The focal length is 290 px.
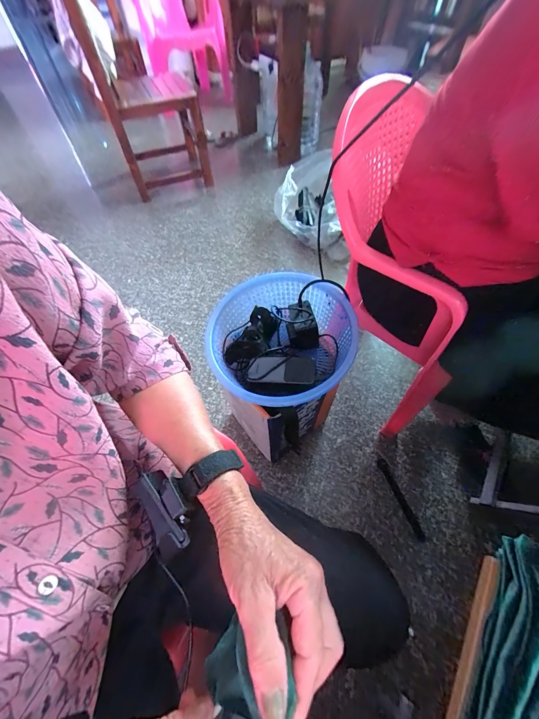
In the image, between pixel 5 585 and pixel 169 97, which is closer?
pixel 5 585

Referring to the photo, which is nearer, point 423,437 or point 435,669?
point 435,669

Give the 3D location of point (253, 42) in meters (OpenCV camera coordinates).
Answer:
(-0.081, -1.566, 1.430)

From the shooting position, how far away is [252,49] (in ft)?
4.763

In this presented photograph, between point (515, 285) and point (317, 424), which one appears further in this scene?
point (317, 424)

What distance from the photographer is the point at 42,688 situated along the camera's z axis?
257 mm

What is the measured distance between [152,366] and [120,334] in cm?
5.5

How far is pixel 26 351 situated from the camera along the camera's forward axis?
0.178 metres

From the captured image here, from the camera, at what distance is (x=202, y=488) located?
263 mm

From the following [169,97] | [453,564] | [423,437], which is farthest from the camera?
[169,97]

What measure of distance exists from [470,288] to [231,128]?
6.421ft

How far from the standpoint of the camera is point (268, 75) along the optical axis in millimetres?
1442

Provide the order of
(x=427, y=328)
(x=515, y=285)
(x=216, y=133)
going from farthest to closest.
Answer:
(x=216, y=133)
(x=427, y=328)
(x=515, y=285)

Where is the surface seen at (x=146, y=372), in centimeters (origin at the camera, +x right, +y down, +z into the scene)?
(-13.4, 1.4, 31.4)

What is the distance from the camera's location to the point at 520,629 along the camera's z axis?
0.744 ft

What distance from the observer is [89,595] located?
25.5cm

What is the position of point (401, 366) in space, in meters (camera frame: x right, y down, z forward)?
(0.445, 0.025, 0.976)

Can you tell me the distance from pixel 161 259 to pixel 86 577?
1257 millimetres

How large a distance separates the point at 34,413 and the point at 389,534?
792mm

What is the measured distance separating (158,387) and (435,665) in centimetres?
78.8

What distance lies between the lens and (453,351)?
55.7 centimetres

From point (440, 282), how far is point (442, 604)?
2.255ft

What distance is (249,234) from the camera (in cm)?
136.2
